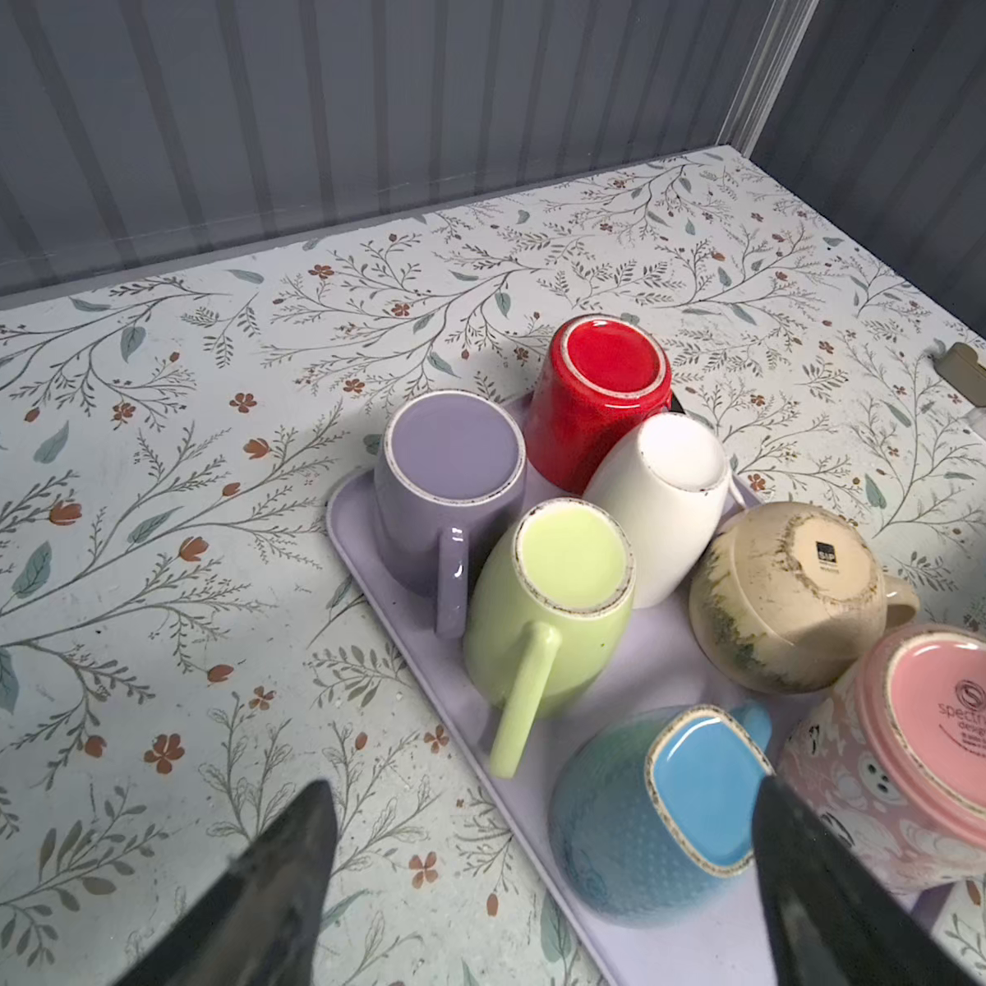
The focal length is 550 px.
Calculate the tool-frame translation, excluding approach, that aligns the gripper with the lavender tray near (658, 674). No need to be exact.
You'd move 0.07 m to the right and 0.15 m down.
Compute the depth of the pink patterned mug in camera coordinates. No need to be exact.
About 0.21 m from the camera.
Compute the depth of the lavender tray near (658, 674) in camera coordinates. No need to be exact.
About 0.34 m from the camera.
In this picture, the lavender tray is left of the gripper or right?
For the lavender tray, it's right.
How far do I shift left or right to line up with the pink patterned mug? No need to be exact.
Approximately 0.16 m to the right.
